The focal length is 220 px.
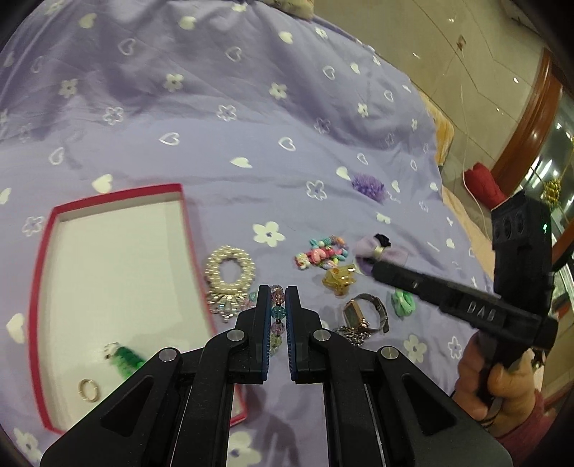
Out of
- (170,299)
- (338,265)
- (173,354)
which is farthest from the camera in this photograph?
(338,265)

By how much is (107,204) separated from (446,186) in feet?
4.835

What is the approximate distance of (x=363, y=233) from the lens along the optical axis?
1.168 ft

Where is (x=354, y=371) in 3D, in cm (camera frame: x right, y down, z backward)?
(2.5, 4.3, -5.8)

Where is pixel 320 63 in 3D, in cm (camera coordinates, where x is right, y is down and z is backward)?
(11.1, -43.6, -42.5)

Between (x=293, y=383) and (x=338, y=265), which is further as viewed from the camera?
(x=338, y=265)

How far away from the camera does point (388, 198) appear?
0.474 meters

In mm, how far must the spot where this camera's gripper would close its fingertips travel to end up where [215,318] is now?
110

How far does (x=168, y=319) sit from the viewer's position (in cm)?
19.1

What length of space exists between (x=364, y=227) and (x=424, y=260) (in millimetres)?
161

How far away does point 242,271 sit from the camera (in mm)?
250

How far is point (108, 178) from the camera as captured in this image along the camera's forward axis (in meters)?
0.276

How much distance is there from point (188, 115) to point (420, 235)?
55.3cm

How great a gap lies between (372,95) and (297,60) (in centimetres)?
25.9

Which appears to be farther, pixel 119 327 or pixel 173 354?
pixel 119 327

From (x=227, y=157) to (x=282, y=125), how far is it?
18.6cm

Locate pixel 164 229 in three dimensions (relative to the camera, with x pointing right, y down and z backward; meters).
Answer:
(-0.143, -0.009, -0.257)

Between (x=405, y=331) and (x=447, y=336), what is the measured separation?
114 mm

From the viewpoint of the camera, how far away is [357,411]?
1.67 inches

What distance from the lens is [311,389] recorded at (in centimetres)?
17.5

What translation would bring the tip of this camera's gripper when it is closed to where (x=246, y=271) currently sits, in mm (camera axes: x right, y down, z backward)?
(-34, 4, -115)

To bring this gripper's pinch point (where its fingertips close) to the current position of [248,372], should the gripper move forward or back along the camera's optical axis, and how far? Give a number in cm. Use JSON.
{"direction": "back", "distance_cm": 6.5}

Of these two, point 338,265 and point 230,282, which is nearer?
point 230,282

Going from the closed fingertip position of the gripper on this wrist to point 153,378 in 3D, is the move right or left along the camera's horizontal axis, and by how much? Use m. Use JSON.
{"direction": "left", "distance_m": 0.039}

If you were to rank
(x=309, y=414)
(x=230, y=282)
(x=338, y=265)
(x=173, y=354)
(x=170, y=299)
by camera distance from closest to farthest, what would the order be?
(x=173, y=354)
(x=309, y=414)
(x=170, y=299)
(x=230, y=282)
(x=338, y=265)

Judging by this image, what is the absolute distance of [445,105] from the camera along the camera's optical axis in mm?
882

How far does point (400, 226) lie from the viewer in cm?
38.6
